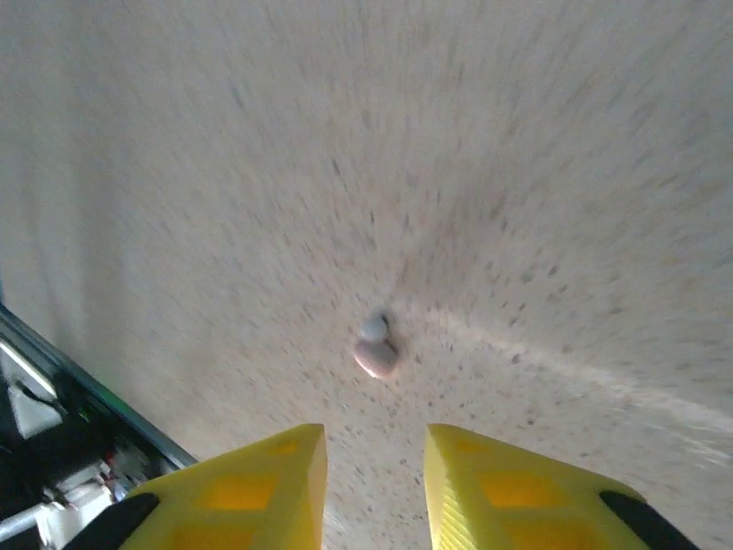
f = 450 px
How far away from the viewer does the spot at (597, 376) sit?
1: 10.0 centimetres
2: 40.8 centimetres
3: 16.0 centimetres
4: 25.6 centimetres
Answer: 3
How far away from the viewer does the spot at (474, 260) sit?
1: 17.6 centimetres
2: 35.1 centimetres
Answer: 1
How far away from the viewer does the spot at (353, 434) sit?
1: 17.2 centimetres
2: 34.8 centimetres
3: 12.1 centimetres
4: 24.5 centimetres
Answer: 4
